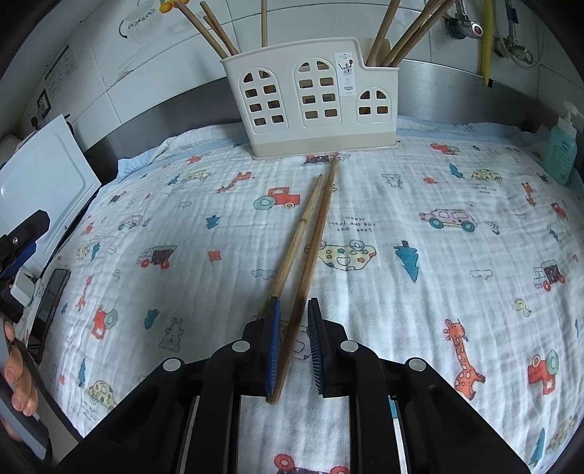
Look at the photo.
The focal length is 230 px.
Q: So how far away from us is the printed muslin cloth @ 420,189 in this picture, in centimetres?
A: 18.8 cm
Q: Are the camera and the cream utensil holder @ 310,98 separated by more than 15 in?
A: no
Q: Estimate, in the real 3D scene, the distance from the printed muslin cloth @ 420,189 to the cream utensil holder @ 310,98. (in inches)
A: 5.9 in
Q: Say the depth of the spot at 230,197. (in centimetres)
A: 22.7 cm
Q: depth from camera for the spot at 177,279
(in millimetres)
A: 173 mm
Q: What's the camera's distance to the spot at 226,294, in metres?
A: 0.156 m
